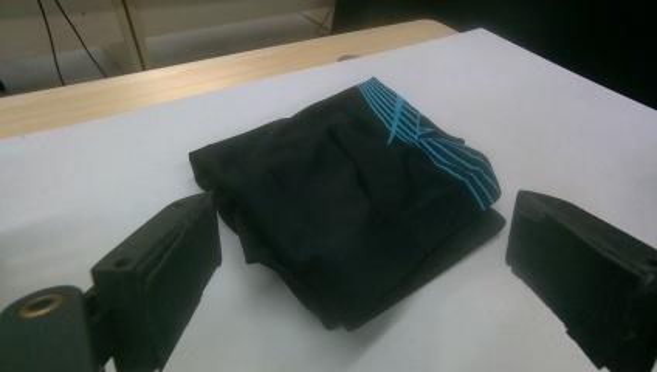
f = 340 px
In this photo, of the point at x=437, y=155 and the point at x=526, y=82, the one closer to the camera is the point at x=437, y=155.
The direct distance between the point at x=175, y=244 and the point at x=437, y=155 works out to 22 cm.
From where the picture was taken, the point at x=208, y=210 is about 9 cm away.
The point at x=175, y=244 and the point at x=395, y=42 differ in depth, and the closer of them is the point at x=175, y=244.
